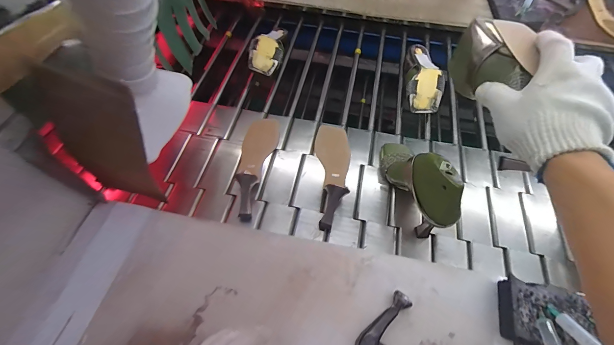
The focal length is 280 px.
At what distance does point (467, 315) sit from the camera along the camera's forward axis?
402 millimetres

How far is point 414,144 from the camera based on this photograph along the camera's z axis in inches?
24.84

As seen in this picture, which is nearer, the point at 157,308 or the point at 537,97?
the point at 537,97

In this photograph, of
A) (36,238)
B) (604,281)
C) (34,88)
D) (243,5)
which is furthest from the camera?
(243,5)

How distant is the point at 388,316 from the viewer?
1.267ft

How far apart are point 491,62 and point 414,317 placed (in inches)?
14.74

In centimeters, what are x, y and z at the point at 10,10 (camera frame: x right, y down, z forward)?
(-33.8, -18.5, 31.7)

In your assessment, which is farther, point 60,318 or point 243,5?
point 243,5

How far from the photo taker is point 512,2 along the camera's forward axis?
2.606 feet

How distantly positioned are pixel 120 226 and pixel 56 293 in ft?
0.40

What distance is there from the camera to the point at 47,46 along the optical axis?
1.209ft

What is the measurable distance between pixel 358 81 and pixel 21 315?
0.99 meters

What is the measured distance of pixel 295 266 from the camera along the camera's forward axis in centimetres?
43.6

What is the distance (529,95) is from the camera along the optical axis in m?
0.30

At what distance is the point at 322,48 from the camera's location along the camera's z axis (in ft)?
3.51

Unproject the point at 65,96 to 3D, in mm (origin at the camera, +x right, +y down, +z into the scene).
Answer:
(-311, -99, 361)

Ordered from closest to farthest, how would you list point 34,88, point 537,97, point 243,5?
point 537,97, point 34,88, point 243,5

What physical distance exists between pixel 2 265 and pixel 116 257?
0.412 ft

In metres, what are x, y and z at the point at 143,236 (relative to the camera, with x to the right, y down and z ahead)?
(-0.271, 0.106, 0.463)

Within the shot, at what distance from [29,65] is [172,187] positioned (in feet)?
0.95

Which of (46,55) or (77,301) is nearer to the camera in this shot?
(46,55)

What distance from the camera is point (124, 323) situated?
0.40m

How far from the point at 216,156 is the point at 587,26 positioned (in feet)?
3.65
